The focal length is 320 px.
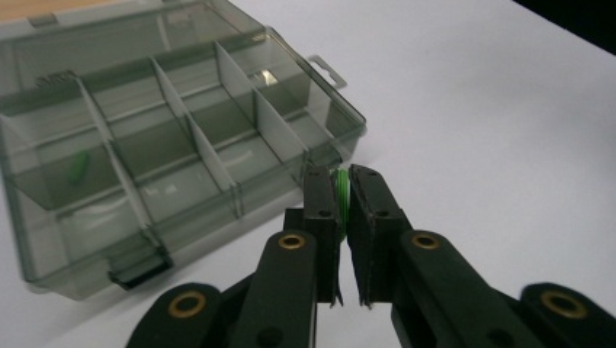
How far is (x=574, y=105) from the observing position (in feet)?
1.029

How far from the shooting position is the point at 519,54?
356mm

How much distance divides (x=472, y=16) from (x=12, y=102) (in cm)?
46.8

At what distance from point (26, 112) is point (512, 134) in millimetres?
372

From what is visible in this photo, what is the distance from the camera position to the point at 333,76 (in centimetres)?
24.6

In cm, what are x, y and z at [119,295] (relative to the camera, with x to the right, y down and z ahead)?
(-10.3, 6.7, 17.2)

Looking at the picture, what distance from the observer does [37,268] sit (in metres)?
0.141

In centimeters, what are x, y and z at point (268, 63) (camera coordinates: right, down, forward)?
(-3.6, -9.9, 28.0)

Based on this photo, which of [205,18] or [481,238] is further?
[205,18]

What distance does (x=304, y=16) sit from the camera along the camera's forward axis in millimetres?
353

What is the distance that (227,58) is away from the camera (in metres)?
0.235

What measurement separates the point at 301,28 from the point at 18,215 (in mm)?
291

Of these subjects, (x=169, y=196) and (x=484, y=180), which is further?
(x=484, y=180)

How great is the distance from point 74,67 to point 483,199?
1.127ft

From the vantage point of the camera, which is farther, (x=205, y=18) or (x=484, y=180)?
(x=205, y=18)

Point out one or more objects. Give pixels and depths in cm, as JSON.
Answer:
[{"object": "box", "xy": [146, 145], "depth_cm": 19.5}]

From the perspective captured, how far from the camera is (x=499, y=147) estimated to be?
0.268m

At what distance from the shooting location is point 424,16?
382 mm
